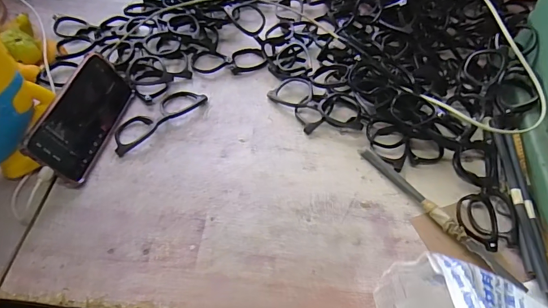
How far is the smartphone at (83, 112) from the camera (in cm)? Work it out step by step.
Edges: (113, 67), (42, 165)
Actual size across the view ≈ 15.3 cm
Apparent size = √((113 - 42)² + (165 - 67)²) = 121 px
Focal length ≈ 390 px
Distance from the camera = focal length · actual size / apparent size = 390 · 15.3 / 121 = 49.3 cm
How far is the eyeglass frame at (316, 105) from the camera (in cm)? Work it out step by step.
Edges: (267, 93), (362, 126)
Actual size across the view ≈ 14.0 cm
Apparent size = √((362 - 267)² + (126 - 93)²) = 101 px
Distance from the camera = focal length · actual size / apparent size = 390 · 14.0 / 101 = 54.1 cm
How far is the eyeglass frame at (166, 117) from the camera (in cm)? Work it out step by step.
Edges: (115, 152), (204, 94)
Actual size across the view ≈ 14.6 cm
Apparent size = √((204 - 115)² + (152 - 94)²) = 106 px
Distance from the camera = focal length · actual size / apparent size = 390 · 14.6 / 106 = 53.7 cm
